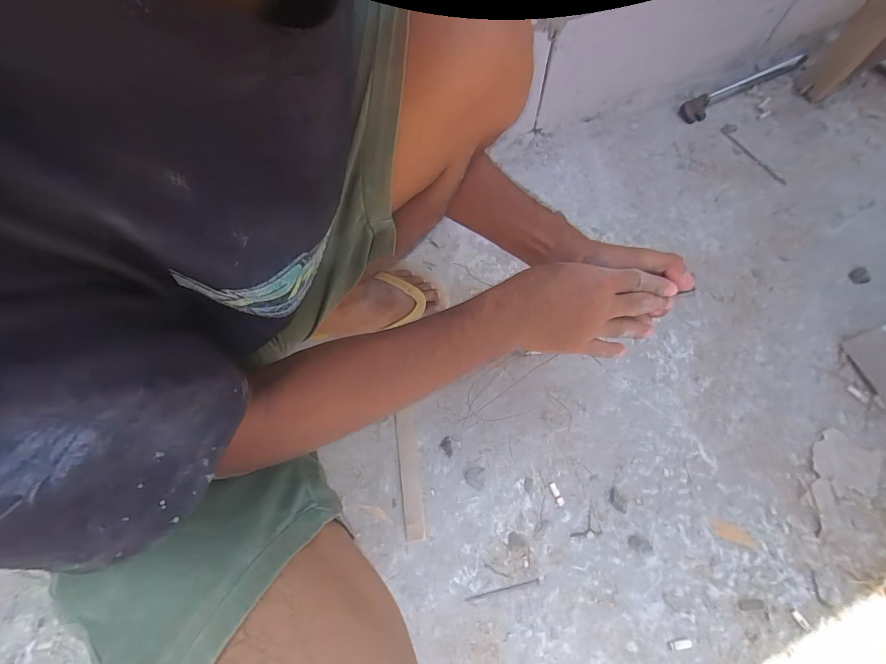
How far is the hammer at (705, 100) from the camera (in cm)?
91.2
